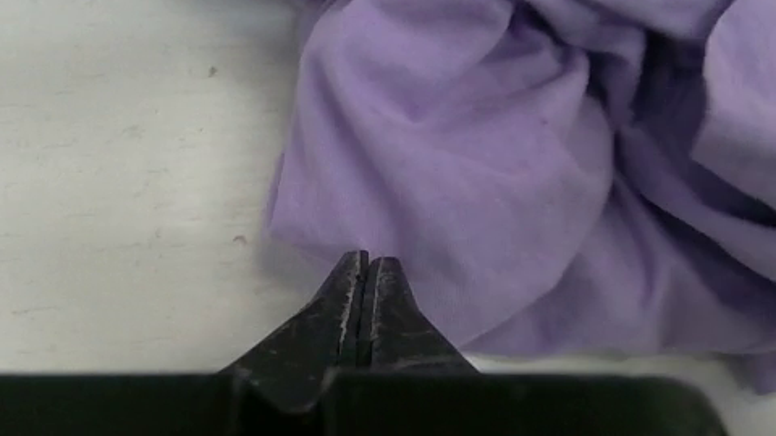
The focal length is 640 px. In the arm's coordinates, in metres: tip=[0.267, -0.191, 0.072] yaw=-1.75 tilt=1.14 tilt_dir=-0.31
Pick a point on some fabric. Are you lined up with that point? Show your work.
Fabric: at (624, 126)
Where the gripper would land if lowered straight down: (329, 291)
Offset right in the picture: about 0.082 m
Offset up in the picture: about 0.049 m
Picture right, in the arm's axes = (cos(yaw), sin(yaw)) = (cos(-1.75), sin(-1.75)) = (-0.178, -0.984)
Picture up, in the arm's axes = (-sin(yaw), cos(yaw)) = (0.984, -0.178)
Move = offset right * picture right + offset up * picture up = 0.082 * (-0.178, -0.984) + 0.049 * (0.984, -0.178) = (0.034, -0.089) m
Goal = tip + move = (0.267, -0.191) + (0.034, -0.089) = (0.301, -0.280) m
Distance to move = sqrt(0.034^2 + (-0.089)^2) = 0.095 m
Lined up (within 0.02 m)? 0.095 >= 0.02, so no
